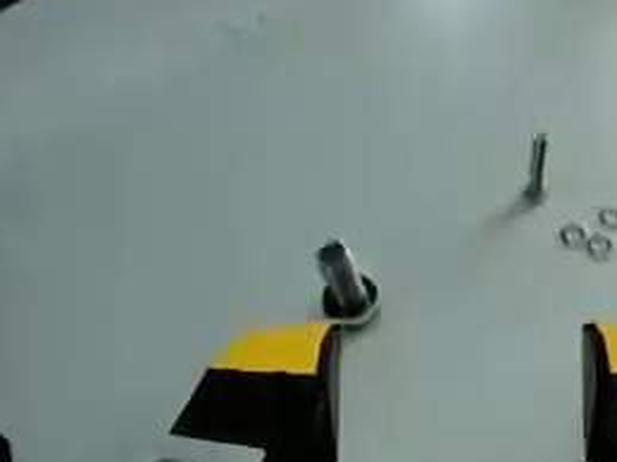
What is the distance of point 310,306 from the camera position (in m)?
0.331

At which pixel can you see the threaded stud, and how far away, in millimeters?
[537,163], 305 millimeters

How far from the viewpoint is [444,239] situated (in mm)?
335

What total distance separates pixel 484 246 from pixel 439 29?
0.915 ft

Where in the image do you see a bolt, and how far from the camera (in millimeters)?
(346, 282), 278 millimeters

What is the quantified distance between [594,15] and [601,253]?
322 millimetres

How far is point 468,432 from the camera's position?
0.256m

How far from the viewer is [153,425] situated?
0.303 metres

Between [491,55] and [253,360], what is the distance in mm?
438

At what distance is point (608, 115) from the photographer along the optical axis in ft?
1.183

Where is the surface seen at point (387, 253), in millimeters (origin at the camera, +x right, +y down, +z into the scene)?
(52, 15, 340)

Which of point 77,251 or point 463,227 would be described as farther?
point 77,251

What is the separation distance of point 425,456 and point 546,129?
0.890 feet

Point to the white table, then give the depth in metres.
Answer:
(253,36), 0.559 metres

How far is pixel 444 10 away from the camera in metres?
0.510

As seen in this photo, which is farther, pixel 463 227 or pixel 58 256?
pixel 58 256

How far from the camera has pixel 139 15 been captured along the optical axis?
2.221 ft

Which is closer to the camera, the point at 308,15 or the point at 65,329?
the point at 65,329

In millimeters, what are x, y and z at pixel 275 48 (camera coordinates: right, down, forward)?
(-42, -195, 529)

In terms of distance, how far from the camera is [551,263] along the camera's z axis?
11.86 inches
